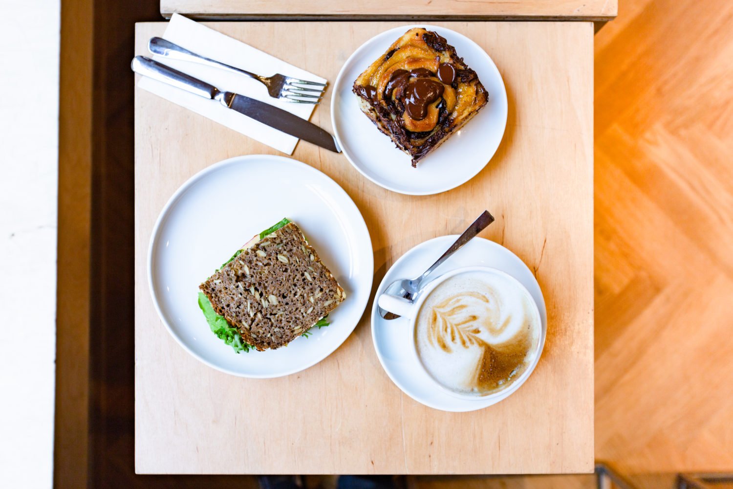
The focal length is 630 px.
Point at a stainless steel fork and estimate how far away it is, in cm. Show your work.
Position in the image: (272, 81)
Edges: (147, 43), (322, 96)
Size in pixels = sqrt((322 - 147)^2 + (96 - 43)^2) = 183 px
Physical size: about 17.6 cm
Distance from the camera = focal length * physical size / size in pixels = 630 * 17.6 / 183 = 60.6 cm
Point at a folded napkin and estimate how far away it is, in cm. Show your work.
Position in the image: (228, 80)
Edges: (162, 36), (306, 120)
Size in pixels = sqrt((306 - 162)^2 + (120 - 36)^2) = 167 px
Physical size: about 16.2 cm
Distance from the camera = focal length * physical size / size in pixels = 630 * 16.2 / 167 = 61.1 cm
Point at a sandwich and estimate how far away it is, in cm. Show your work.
Position in the image: (270, 292)
Edges: (209, 325), (322, 262)
Size in pixels = sqrt((322 - 209)^2 + (325 - 262)^2) = 129 px
Physical size: about 12.2 cm
Distance from the camera = focal length * physical size / size in pixels = 630 * 12.2 / 129 = 59.6 cm
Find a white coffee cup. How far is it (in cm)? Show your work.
Position in the image: (425, 294)
Edges: (382, 294), (539, 355)
Size in pixels = sqrt((539 - 382)^2 + (355 - 294)^2) = 168 px
Physical size: about 14.2 cm
Distance from the camera = focal length * physical size / size in pixels = 630 * 14.2 / 168 = 53.2 cm
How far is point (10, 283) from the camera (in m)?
0.689
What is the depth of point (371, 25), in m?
0.609
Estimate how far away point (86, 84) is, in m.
0.731
